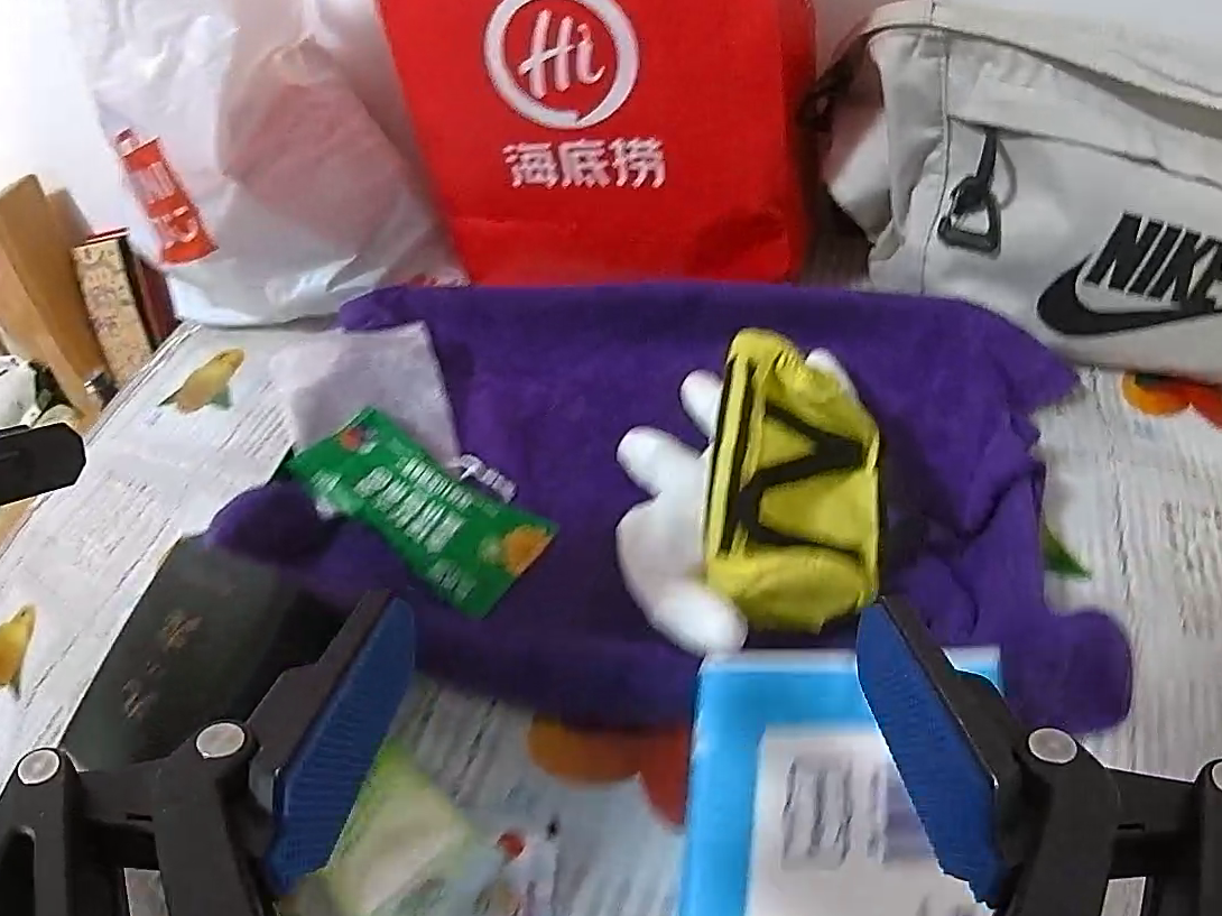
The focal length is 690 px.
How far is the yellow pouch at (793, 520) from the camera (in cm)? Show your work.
Actual size ≈ 10.7 cm
Edges: (788, 632), (803, 352)
Apparent size = √((803 − 788)² + (632 − 352)²) = 280 px
Distance = focal length × actual size / apparent size = 690 × 10.7 / 280 = 26.4 cm
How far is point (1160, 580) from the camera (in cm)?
23.4
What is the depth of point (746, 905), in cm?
13.7
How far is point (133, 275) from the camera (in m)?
0.695
